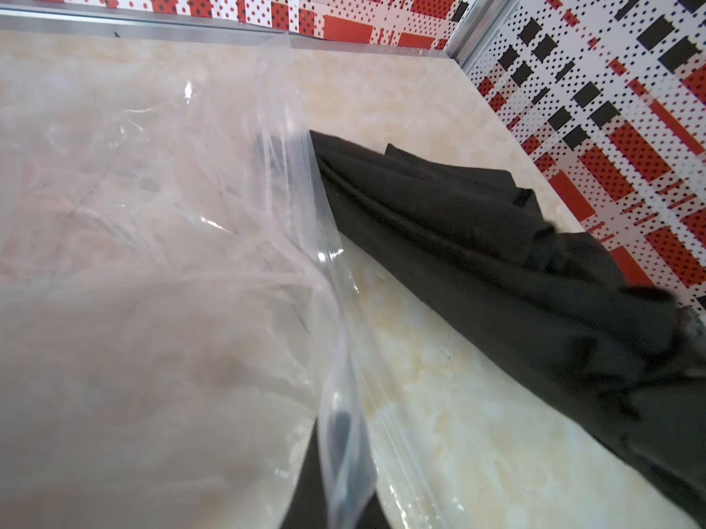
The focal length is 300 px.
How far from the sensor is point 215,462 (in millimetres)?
123

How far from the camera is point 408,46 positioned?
0.409 metres

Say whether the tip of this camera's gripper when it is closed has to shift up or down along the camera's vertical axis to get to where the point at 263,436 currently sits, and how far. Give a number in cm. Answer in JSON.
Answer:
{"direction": "down", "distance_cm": 2.4}

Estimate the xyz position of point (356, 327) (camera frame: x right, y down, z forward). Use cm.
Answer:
(0.1, 3.5, 17.7)

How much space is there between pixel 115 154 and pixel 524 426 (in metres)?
0.294

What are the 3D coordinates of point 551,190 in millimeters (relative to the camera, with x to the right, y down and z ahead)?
(223, -79, 355)

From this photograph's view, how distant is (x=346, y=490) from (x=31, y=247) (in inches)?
6.51

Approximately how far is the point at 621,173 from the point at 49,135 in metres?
0.537

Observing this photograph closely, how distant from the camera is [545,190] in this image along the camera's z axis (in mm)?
350

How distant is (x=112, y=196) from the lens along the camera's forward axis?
0.487 feet

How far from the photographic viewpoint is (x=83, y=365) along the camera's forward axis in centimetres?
11.6

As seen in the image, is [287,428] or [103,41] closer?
[287,428]

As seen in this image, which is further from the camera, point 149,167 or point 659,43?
point 659,43

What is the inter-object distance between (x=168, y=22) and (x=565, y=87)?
0.449m

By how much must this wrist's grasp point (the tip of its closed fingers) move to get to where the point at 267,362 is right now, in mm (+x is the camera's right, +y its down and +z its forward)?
(-37, -3, 52)

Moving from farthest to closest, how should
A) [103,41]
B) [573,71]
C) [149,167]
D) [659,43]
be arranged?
[573,71]
[659,43]
[103,41]
[149,167]

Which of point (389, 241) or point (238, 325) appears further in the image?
point (389, 241)

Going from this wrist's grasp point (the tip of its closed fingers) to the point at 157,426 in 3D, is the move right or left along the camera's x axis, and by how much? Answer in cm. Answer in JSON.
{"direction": "left", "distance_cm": 7.5}

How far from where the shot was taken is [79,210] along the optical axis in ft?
0.456

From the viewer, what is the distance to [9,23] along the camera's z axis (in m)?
0.168

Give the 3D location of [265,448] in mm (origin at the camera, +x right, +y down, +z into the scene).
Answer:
(-40, 78, 133)

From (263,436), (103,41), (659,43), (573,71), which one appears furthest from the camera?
(573,71)

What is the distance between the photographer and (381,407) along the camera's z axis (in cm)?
16.4

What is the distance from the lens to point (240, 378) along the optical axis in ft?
0.459

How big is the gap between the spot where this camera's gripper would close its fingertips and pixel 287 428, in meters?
0.056

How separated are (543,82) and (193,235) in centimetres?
47.0
